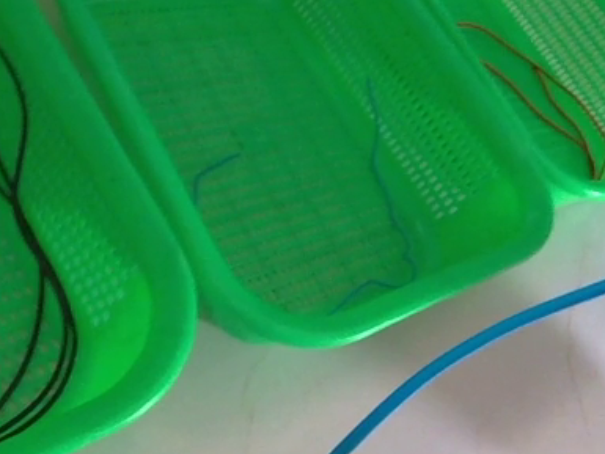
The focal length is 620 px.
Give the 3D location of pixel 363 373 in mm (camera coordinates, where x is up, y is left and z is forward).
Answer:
(-97, -41, 405)

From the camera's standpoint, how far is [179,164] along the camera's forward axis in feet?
1.431

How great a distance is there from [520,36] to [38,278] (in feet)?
1.865

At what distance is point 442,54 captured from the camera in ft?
1.524

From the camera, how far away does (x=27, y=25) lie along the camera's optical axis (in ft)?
1.084

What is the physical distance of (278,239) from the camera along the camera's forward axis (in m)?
0.434

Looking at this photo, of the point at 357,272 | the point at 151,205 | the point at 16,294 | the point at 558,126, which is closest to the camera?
the point at 151,205

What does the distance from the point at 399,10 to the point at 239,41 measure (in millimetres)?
133

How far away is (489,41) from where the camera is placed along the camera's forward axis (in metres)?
0.674

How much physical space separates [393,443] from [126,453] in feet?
0.545

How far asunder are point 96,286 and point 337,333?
13.2 centimetres

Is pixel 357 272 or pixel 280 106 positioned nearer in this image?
pixel 357 272

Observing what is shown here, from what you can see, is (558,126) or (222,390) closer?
(222,390)

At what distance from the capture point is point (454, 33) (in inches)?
18.76

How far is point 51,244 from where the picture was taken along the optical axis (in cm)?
35.3

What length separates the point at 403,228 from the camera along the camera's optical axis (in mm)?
482

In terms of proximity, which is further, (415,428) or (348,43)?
(348,43)

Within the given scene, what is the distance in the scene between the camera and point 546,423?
43.9 cm

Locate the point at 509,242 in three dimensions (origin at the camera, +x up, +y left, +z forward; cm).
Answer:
(-1.0, -13.2, 39.3)

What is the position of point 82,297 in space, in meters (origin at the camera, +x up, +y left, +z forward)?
(-0.039, 0.122, 0.340)

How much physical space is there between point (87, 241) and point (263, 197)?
15.1cm

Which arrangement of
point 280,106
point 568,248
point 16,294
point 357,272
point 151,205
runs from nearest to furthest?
1. point 151,205
2. point 16,294
3. point 357,272
4. point 280,106
5. point 568,248

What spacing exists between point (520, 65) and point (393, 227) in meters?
0.306
